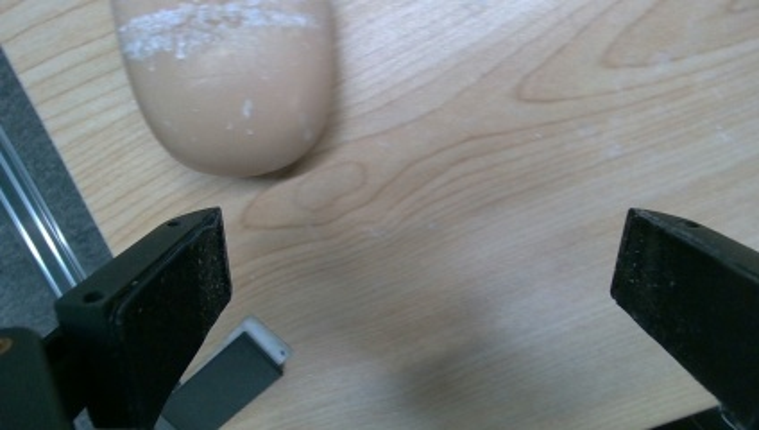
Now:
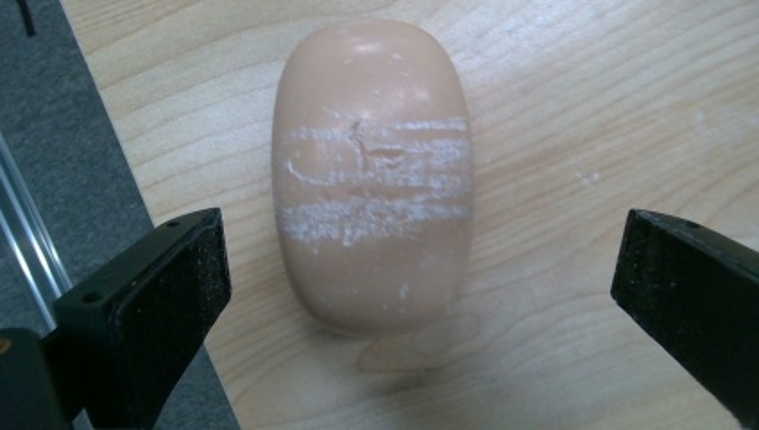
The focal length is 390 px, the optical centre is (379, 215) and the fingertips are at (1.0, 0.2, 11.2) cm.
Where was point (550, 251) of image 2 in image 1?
[436, 91]
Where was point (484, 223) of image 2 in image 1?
[359, 63]
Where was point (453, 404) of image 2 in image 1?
[344, 260]
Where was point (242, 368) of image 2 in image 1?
[127, 230]
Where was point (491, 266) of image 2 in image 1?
[372, 109]
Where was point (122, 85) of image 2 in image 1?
out of view
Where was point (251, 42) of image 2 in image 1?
out of view
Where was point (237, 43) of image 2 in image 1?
out of view
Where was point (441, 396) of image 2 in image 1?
[330, 252]
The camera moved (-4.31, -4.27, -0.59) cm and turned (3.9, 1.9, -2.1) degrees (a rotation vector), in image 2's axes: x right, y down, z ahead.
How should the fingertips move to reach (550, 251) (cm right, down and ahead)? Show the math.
Same point in image 1: (436, 91)
Lens distortion: small
With the camera's turn undone = (436, 91) rotated by (-3.9, -1.9, 2.1) degrees = (426, 122)
Parallax in y = 122 - 251 = -129 px
Pixels from centre = 122 - 215 = -93 px
Depth = (focal length × move down - pixels from centre × move ahead) / parallax = (390 × (-4.27) - (-93) × (-0.59)) / (-129) = (-1665.3 - 54.87) / (-129) = -1720.17 / (-129) = 13.3 cm
Right of the camera = (x - centre x) × depth / focal length = (550 - 379) × 13.3 / 390 = 5.8 cm
Down from the camera = (y - centre y) × depth / focal length = (251 - 215) × 13.3 / 390 = 1.2 cm
From the fingertips = (right, down, depth) - fingertips = (5.8, 1.2, 13.3) - (1.0, 0.2, 11.2) = (4.8, 1.0, 2.1) cm
Between the fingers? no
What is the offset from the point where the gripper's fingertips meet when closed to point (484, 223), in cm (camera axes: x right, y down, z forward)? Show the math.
Same point in image 1: (359, 63)
Lens distortion: small
With the camera's turn undone = (359, 63) rotated by (-3.9, -1.9, 2.1) degrees = (352, 92)
Parallax in x = 352 - 484 = -132 px
Pixels from centre = 352 - 379 = -27 px
Depth = (focal length × move right - pixels from centre × move ahead) / parallax = (390 × (-4.31) - (-27) × (-0.59)) / (-132) = (-1680.9 - 15.93) / (-132) = -1696.83 / (-132) = 12.9 cm
Right of the camera = (x - centre x) × depth / focal length = (484 - 379) × 12.9 / 390 = 3.5 cm
Down from the camera = (y - centre y) × depth / focal length = (223 - 215) × 12.9 / 390 = 0.3 cm
From the fingertips = (right, down, depth) - fingertips = (3.5, 0.3, 12.9) - (1.0, 0.2, 11.2) = (2.5, 0.1, 1.7) cm
Between the fingers? no
